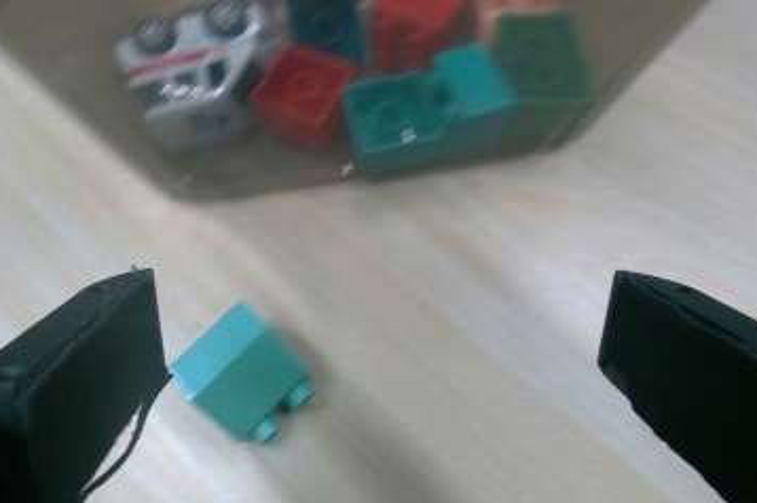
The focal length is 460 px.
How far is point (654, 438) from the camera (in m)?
0.155
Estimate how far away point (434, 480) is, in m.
0.153
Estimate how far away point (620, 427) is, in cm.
15.7
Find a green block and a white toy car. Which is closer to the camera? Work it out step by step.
Green block: pixel (239, 373), depth ≈ 14.2 cm
White toy car: pixel (195, 58), depth ≈ 17.1 cm
Comparison: 14.2 < 17.1
Closer: green block
